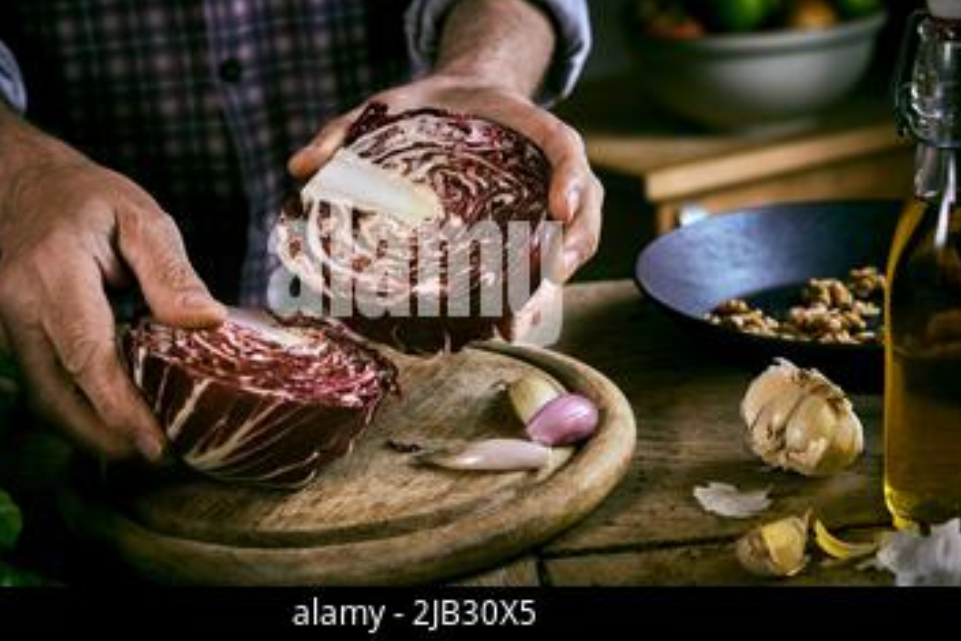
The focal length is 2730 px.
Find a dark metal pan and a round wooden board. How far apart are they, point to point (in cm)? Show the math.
Dark metal pan: pixel (771, 276), depth: about 155.6 cm
Round wooden board: pixel (378, 492), depth: about 130.1 cm
Gap in the image plane: about 24.4 cm
Depth gap = 155.6 - 130.1 = 25.5 cm
Total distance = sqrt(gap in the image plane^2 + depth gap^2) = sqrt(24.4^2 + 25.5^2) = 35.3 cm
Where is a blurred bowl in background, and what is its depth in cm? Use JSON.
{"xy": [757, 72], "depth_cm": 220.9}
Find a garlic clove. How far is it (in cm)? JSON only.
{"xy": [490, 456], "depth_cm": 132.3}
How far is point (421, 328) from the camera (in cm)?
139.9
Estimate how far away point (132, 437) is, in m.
1.313
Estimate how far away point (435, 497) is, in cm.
129.3
